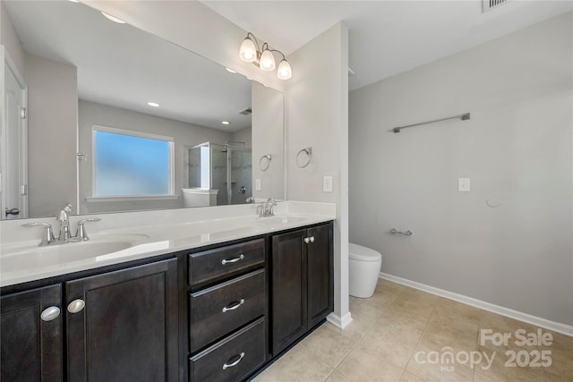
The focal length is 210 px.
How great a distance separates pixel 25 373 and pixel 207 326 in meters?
0.53

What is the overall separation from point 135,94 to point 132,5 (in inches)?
19.4

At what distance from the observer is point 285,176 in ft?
6.71

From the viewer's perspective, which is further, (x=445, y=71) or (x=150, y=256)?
(x=445, y=71)

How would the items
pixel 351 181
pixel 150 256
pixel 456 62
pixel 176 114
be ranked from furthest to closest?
pixel 351 181, pixel 456 62, pixel 176 114, pixel 150 256

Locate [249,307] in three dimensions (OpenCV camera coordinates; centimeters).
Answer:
(-19, 61, 111)

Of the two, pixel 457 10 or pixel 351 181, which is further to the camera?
pixel 351 181

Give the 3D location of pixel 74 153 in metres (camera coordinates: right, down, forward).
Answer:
(-1.09, -0.19, 1.09)

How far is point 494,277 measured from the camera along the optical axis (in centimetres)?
183

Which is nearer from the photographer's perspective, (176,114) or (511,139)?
(176,114)

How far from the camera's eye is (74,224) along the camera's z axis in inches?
42.0

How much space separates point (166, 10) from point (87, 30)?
18.6 inches

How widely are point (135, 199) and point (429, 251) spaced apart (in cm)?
258

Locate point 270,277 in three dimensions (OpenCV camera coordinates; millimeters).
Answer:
(-90, 499, 1222)

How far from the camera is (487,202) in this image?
185 cm

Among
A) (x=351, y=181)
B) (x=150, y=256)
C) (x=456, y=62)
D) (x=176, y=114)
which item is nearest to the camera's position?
(x=150, y=256)

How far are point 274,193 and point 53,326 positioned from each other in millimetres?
1508

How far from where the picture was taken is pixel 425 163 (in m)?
2.19

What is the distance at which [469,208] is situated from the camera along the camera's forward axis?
194 centimetres

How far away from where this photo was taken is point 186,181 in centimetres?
146

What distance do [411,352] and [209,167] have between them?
1864 mm

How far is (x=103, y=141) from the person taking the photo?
1186mm

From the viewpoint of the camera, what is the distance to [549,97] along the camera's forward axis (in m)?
1.60
